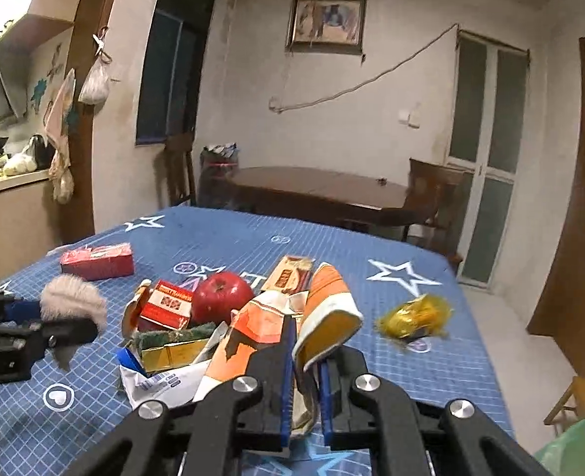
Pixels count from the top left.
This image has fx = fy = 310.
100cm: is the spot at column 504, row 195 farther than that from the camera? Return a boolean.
True
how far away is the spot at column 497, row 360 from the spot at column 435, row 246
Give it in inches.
Roughly 33.8in in a straight line.
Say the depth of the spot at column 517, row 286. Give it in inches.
That's 73.8in.
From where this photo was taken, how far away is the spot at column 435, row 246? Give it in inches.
Approximately 73.6in.
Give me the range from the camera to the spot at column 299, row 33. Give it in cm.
It's roughly 201.4cm from the lens.
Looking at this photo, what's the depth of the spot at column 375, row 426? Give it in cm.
Its depth is about 6.4cm.
